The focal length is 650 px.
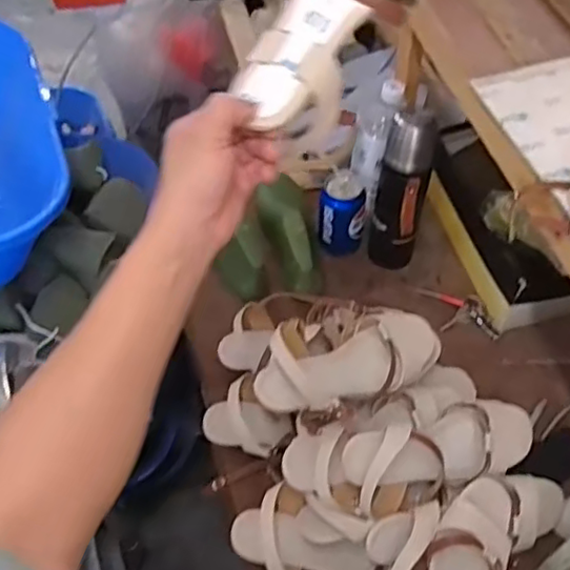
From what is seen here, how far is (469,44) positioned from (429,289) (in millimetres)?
332

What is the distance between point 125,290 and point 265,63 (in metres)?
0.205

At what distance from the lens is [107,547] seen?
1189mm

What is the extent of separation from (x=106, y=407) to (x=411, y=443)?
354 mm

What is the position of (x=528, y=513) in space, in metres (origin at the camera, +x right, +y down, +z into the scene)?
(0.269, 0.252, 0.680)

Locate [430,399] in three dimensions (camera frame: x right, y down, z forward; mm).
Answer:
(173, 136, 743)

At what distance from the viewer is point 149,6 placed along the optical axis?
1.591m

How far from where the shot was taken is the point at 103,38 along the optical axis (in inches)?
64.67

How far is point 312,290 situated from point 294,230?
0.283 ft

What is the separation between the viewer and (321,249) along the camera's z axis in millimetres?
1013

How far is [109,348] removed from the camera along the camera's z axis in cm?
42.2

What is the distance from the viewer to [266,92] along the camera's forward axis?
1.633ft

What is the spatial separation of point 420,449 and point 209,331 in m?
0.367

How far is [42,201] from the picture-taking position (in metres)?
0.898

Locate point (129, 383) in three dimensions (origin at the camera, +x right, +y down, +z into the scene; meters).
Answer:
(-0.098, 0.065, 0.425)

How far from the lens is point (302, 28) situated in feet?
1.671

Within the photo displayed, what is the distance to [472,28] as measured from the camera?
0.783m

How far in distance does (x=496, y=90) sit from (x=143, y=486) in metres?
0.942
